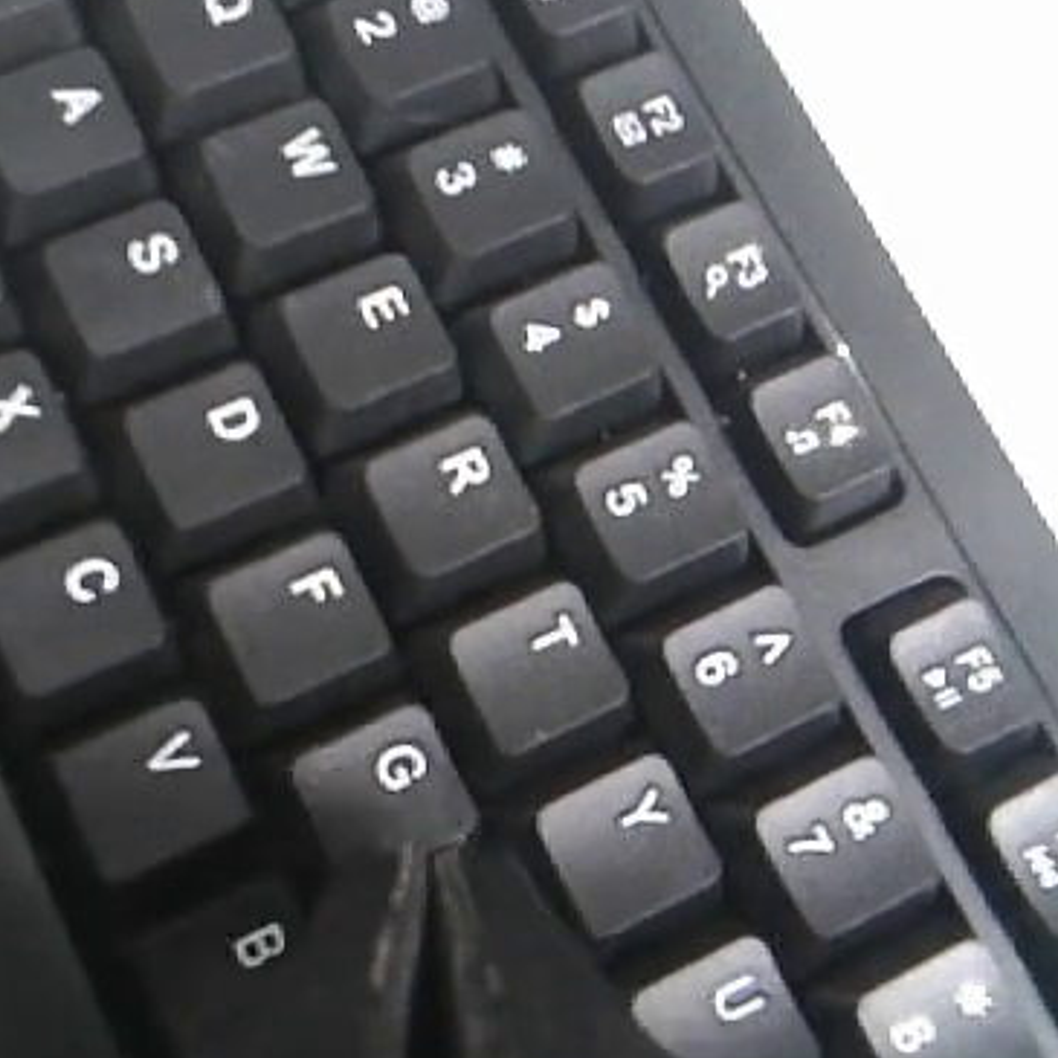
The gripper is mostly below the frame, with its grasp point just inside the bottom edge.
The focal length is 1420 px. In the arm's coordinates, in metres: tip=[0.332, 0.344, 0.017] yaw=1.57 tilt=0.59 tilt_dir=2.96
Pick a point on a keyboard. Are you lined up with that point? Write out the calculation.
Keyboard: pixel (42, 534)
Where the gripper would land: (412, 1015)
Offset right in the picture ≈ -0.037 m
Offset up in the picture ≈ 0.044 m
Picture right, in the arm's axes = (cos(yaw), sin(yaw)) = (cos(1.57), sin(1.57)) = (0.001, 1.000)
Picture up, in the arm's axes = (-sin(yaw), cos(yaw)) = (-1.000, 0.001)
Move = offset right * picture right + offset up * picture up = -0.037 * (0.001, 1.000) + 0.044 * (-1.000, 0.001) = (-0.044, -0.037) m
New position = tip + move = (0.332, 0.344) + (-0.044, -0.037) = (0.288, 0.307) m
Length of the move = sqrt((-0.044)^2 + (-0.037)^2) = 0.057 m
Lined up (within 0.02 m)? 0.057 >= 0.02, so no
